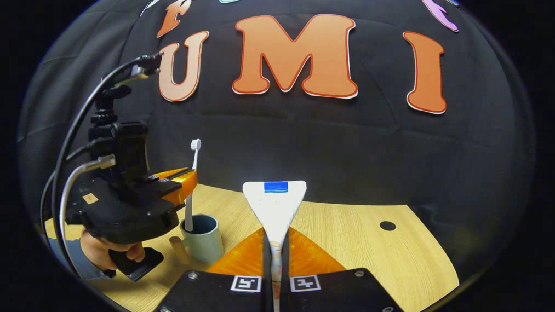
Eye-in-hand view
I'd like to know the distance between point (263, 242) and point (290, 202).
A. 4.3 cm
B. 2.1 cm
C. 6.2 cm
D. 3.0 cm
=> A
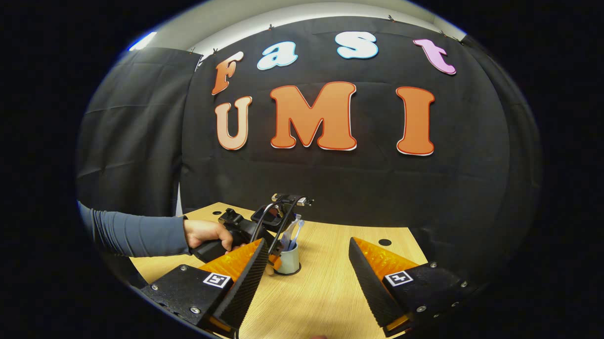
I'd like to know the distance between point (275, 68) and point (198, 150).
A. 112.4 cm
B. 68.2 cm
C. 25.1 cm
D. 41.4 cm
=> B
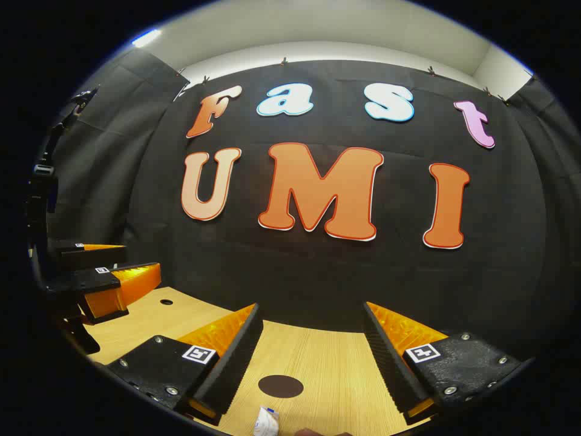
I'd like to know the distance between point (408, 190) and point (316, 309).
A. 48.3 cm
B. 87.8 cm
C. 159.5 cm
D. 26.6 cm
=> A
